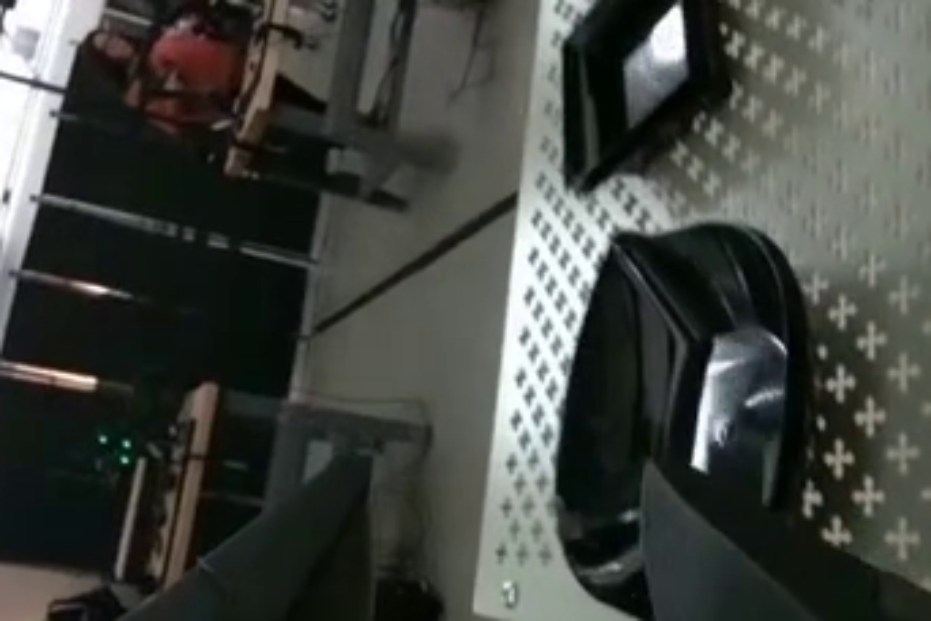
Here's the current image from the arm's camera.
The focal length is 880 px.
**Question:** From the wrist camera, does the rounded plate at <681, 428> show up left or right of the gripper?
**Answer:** Right.

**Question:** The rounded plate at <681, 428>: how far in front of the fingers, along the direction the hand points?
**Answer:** 8.4 centimeters.

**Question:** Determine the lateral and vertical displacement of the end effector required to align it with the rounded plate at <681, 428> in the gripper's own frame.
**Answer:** Right by 4.3 centimeters, down by 2.9 centimeters.

